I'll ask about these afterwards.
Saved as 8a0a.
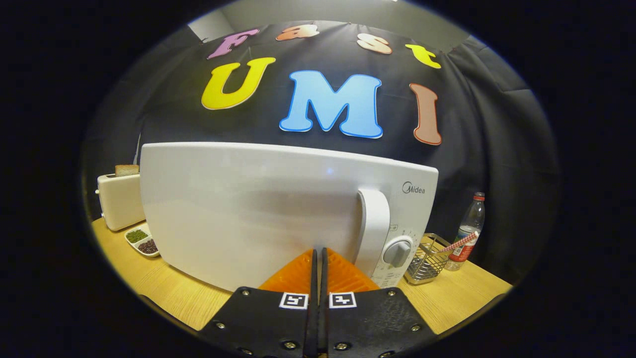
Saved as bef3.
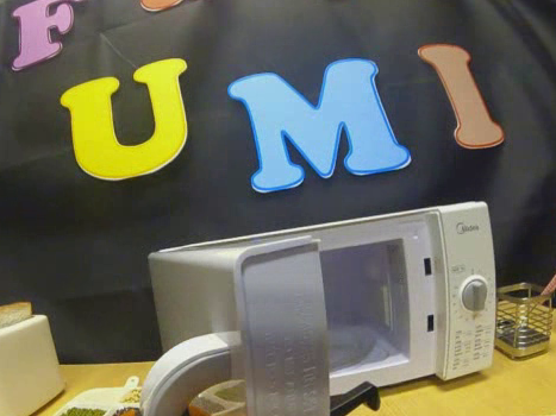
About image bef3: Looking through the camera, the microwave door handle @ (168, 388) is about 0.111 m away.
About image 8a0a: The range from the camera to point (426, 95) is 0.470 m.
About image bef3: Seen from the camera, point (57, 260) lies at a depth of 0.747 m.
